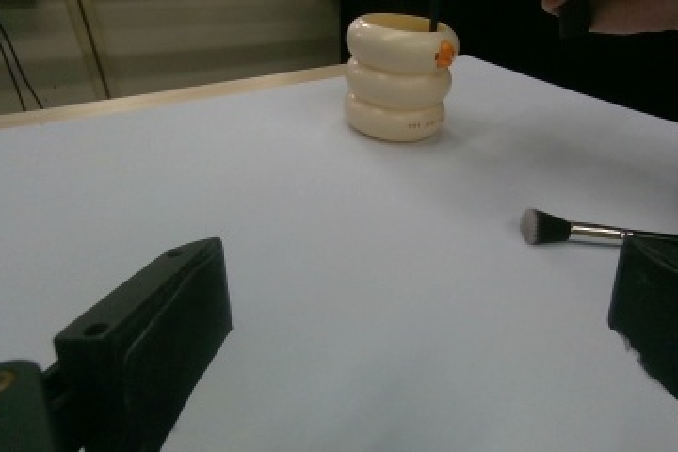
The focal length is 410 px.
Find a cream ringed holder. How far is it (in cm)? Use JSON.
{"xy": [398, 78], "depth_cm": 35.0}
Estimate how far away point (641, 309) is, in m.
0.080
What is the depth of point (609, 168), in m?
0.392
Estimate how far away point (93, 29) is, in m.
1.240
